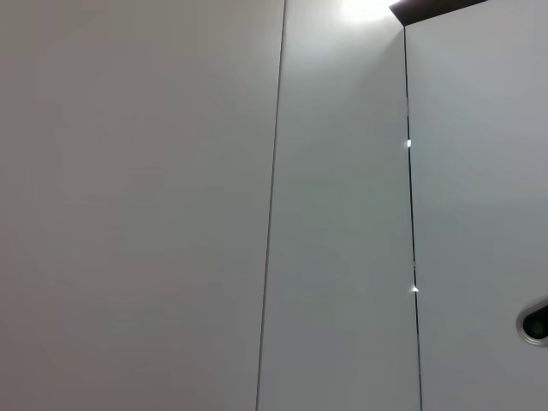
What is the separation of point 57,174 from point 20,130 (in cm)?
4.1

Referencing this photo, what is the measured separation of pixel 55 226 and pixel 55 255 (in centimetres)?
2.3

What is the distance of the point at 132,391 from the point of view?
17.04 inches

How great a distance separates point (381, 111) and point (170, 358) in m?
0.619

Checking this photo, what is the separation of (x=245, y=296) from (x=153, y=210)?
0.148 m

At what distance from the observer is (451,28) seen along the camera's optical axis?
39.87 inches

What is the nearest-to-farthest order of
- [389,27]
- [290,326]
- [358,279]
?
[290,326] < [358,279] < [389,27]

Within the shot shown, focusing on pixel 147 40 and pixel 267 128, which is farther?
pixel 267 128

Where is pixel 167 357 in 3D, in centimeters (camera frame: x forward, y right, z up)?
(46.6, -9.0, -13.3)

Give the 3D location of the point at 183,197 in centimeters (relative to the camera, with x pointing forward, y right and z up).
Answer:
(51.2, -8.3, 1.0)

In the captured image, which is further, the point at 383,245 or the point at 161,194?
the point at 383,245

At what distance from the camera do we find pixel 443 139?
3.175 ft

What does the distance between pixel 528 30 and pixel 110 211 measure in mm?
817

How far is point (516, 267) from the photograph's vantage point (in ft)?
2.730

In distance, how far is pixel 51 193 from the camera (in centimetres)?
40.9

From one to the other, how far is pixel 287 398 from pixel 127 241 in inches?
10.71

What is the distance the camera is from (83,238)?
16.65 inches

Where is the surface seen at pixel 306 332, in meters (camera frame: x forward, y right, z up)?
(0.643, 0.048, -0.154)

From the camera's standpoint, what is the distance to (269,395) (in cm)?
56.6

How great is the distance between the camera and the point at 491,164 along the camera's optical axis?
90.1 cm

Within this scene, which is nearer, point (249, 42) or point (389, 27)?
point (249, 42)

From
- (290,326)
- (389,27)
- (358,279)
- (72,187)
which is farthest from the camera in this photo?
(389,27)

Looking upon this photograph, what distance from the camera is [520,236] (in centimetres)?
84.2
